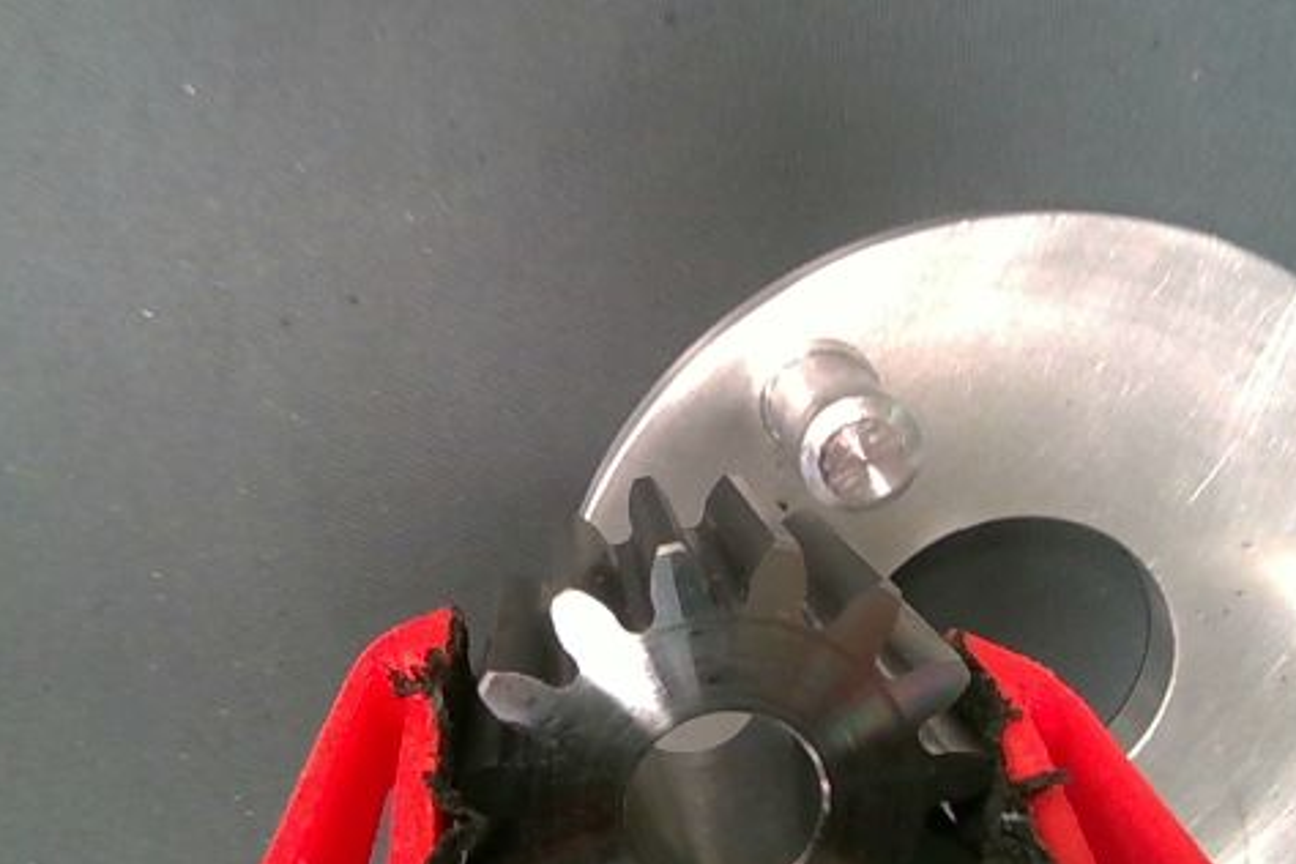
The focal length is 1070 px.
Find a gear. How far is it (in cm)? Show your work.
Position in the image: (704, 786)
Endpoints: (484, 724), (964, 802)
Size in the image = √((964 - 484)² + (802 - 724)²) = 486 px
Actual size ≈ 3.8 cm
Distance = focal length × actual size / size in the image = 1070 × 3.8 / 486 = 8.4 cm
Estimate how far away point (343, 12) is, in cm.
13.6
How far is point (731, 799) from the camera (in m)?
0.08
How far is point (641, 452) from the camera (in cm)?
14.3
